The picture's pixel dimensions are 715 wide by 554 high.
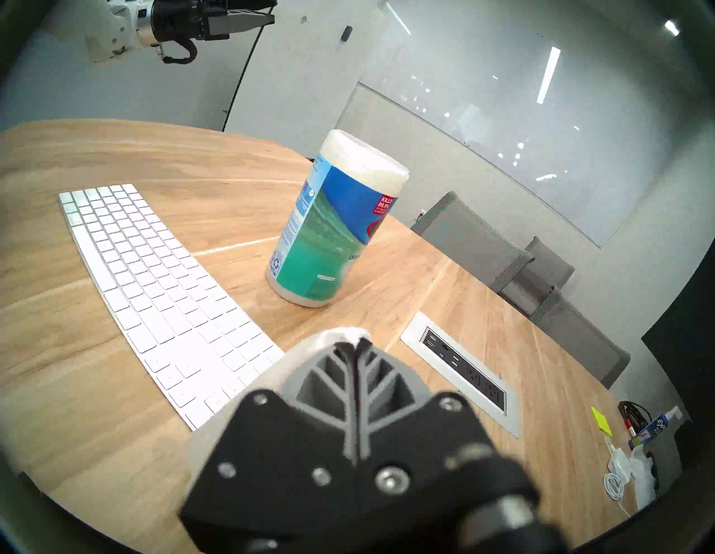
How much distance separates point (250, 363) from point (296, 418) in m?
0.21

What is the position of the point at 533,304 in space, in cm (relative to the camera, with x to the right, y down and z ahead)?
(153.6, 29.4, 218.8)

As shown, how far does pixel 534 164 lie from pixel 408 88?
1362 mm

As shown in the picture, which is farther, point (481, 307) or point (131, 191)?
point (481, 307)

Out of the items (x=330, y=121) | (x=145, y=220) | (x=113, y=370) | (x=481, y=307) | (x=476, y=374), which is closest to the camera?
(x=113, y=370)

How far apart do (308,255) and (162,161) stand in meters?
0.40

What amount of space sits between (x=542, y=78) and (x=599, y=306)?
2.02 m

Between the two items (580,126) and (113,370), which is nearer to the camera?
(113,370)

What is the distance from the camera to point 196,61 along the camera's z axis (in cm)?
149.6

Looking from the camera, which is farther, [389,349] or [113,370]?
[389,349]

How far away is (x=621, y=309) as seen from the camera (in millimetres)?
1966

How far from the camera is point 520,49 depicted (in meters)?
1.91

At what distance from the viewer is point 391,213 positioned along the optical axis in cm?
280.4

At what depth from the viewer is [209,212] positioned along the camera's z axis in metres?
0.43

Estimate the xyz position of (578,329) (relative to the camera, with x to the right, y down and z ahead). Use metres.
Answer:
(0.817, 0.216, 0.877)

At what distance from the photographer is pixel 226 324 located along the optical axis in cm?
27.4

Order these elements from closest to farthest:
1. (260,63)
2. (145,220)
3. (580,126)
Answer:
1. (145,220)
2. (260,63)
3. (580,126)

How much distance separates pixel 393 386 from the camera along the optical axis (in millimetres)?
91

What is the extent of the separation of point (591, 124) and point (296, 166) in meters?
2.49

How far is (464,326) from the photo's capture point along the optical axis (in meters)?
0.58

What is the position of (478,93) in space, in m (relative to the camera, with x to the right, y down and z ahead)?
(1.098, -1.565, 2.178)

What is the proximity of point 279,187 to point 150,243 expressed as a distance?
408 millimetres

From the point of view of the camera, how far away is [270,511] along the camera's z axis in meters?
0.04
